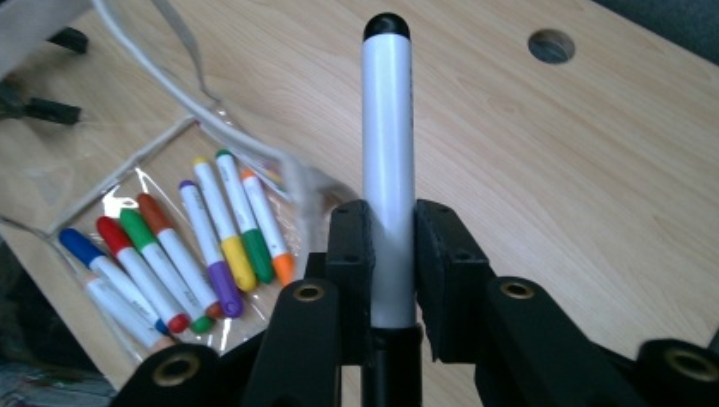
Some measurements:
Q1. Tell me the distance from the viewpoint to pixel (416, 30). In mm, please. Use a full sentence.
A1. Along the camera's viewing axis, pixel (416, 30) is 413 millimetres out.

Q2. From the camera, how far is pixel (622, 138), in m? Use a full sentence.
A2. Pixel (622, 138) appears at a camera distance of 0.355 metres.

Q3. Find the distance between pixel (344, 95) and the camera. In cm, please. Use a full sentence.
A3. Pixel (344, 95) has a depth from the camera of 38.3 centimetres.

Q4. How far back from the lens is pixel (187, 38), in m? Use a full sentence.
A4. Measured from the camera, pixel (187, 38) is 0.294 metres away.

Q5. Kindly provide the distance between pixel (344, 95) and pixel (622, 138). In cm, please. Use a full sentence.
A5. The distance separating pixel (344, 95) and pixel (622, 138) is roughly 27.3 centimetres.

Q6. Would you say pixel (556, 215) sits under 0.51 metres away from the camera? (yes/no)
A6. yes

